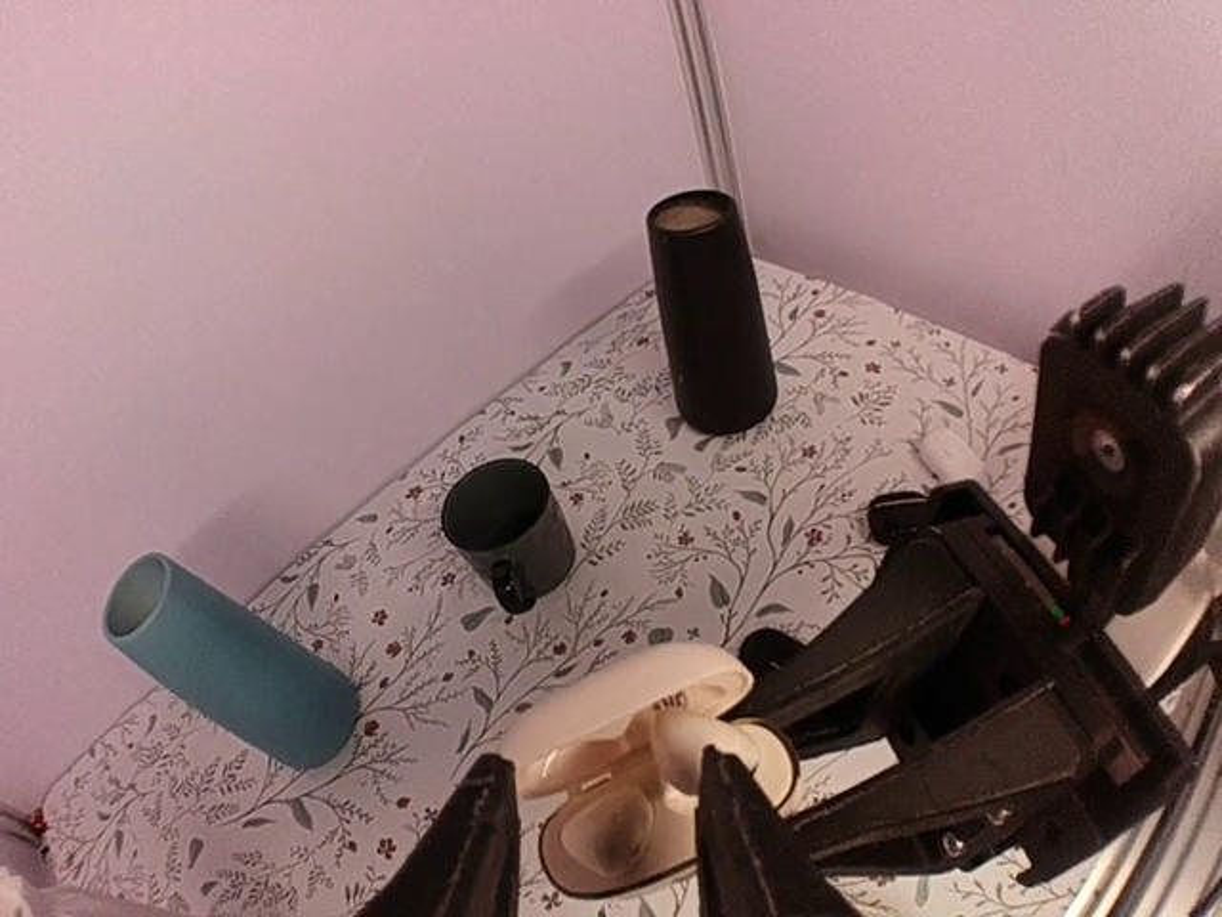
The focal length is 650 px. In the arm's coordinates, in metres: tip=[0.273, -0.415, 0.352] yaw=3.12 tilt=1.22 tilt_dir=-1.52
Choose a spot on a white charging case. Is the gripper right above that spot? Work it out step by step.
White charging case: pixel (579, 746)
Where the gripper would land: (629, 805)
Offset right in the image ≈ -0.007 m
Offset up in the image ≈ 0.010 m
Image right, in the arm's axes = (cos(yaw), sin(yaw)) = (cos(3.12), sin(3.12)) = (-1.000, 0.022)
Image up, in the arm's axes = (-sin(yaw), cos(yaw)) = (-0.022, -1.000)
Move = offset right · image right + offset up · image up = -0.007 · (-1.000, 0.022) + 0.010 · (-0.022, -1.000) = (0.007, -0.010) m
Goal = tip + move = (0.273, -0.415) + (0.007, -0.010) = (0.280, -0.425) m
Length of the move = √(0.007² + (-0.010)²) = 0.012 m
Lined up (within 0.02 m)? 0.012 < 0.02, so yes
